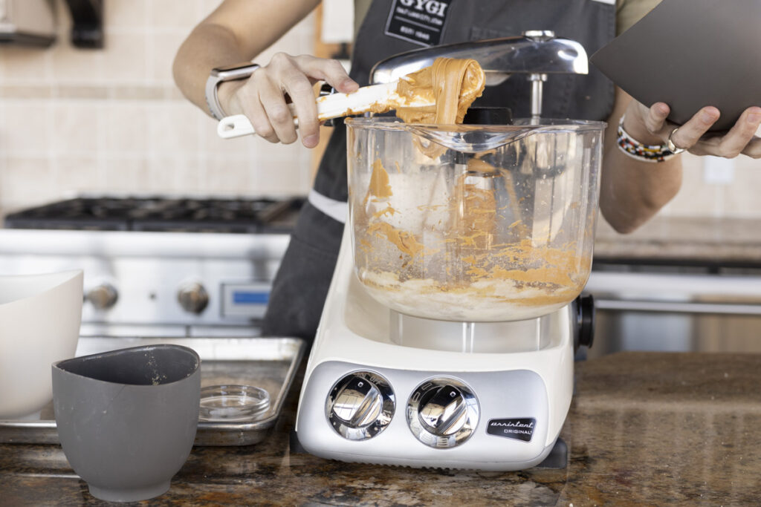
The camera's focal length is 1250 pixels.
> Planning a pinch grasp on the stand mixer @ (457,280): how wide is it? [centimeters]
22.9 cm
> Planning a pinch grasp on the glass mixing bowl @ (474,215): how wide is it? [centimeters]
22.1 cm
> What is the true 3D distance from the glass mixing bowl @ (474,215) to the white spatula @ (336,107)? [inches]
8.4 in
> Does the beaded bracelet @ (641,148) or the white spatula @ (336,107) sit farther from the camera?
the beaded bracelet
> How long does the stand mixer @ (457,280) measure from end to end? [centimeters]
40.3 cm
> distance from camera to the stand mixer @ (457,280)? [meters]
1.132 m
